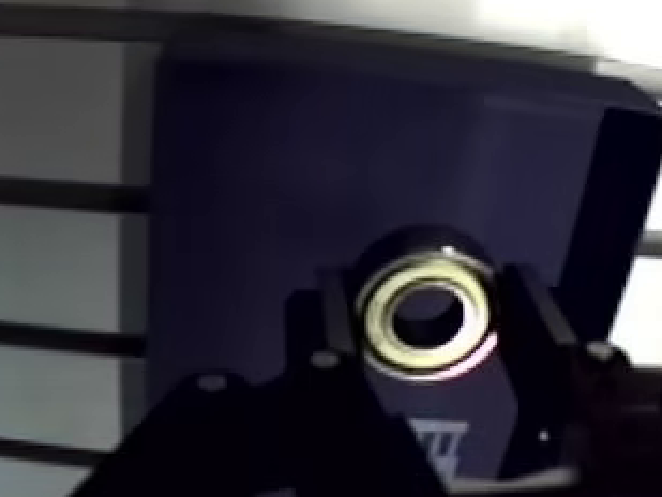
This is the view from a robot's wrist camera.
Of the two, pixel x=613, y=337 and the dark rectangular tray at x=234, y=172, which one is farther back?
pixel x=613, y=337

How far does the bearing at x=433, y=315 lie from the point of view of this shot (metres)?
0.19

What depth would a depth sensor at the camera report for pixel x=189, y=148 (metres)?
0.21

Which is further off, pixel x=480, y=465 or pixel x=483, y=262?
pixel x=480, y=465

